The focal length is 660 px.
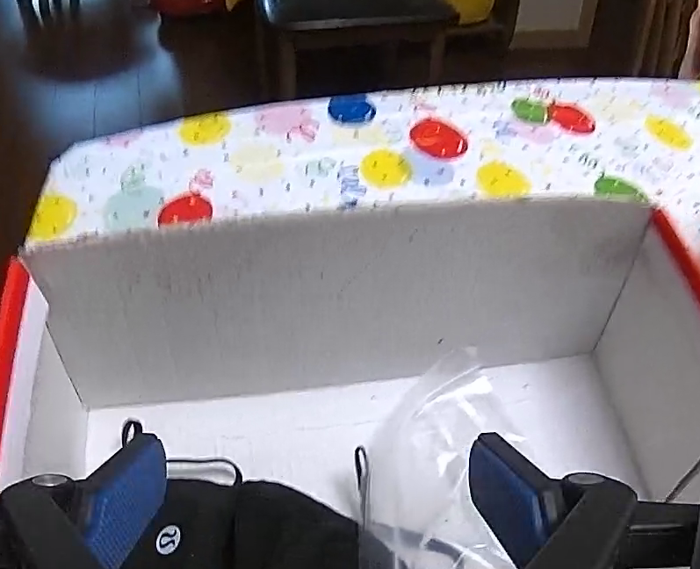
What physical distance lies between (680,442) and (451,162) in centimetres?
26.9

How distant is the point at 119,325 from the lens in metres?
0.272

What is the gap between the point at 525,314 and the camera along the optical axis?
314 millimetres

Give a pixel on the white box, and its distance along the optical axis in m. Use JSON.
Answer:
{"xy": [325, 273], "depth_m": 0.275}

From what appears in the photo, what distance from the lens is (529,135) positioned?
0.494m

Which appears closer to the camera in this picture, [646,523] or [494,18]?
[646,523]

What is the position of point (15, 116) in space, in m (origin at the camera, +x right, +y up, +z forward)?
(-1.056, 0.538, 1.850)

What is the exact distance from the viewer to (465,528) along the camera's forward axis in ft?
0.908

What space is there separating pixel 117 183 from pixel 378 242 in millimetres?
249

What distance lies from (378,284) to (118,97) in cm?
188.8

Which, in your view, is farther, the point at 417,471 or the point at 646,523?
the point at 417,471

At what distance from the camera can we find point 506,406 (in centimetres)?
32.5

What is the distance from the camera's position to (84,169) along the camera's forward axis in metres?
0.448

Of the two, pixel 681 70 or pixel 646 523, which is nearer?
pixel 646 523

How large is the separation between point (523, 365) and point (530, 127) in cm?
23.7

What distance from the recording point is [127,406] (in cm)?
31.1

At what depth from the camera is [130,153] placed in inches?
18.21

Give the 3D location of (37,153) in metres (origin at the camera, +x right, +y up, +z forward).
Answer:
(-0.890, 0.379, 1.709)
